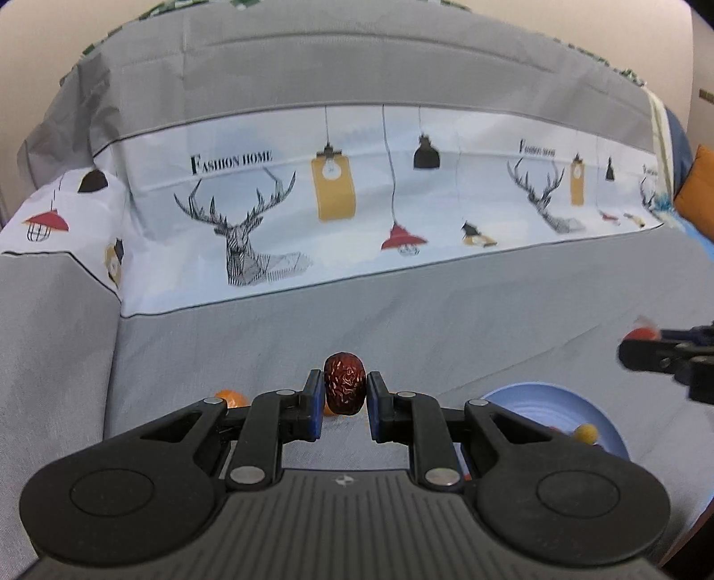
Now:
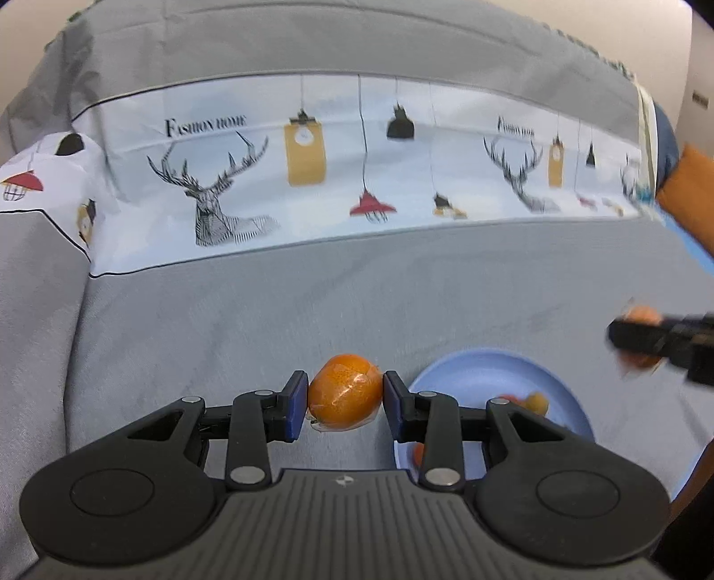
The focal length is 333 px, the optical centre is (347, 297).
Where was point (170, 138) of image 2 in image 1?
[196, 176]
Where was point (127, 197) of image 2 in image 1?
[155, 236]
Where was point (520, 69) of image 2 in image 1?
[537, 88]
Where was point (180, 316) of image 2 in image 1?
[218, 359]
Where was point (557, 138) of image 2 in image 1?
[576, 156]
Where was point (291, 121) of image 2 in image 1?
[318, 155]
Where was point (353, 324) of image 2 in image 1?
[394, 363]
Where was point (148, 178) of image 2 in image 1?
[175, 216]
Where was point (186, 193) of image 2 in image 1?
[215, 231]
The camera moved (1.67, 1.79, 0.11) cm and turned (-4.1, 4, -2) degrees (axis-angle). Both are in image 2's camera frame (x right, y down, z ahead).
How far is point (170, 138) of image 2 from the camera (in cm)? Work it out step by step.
In image 1: (196, 176)
Lens distortion: too large to triangulate
Estimated depth ≈ 41.3 cm
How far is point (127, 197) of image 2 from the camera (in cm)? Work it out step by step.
In image 1: (155, 236)
Lens distortion: too large to triangulate
Estimated depth ≈ 43.0 cm
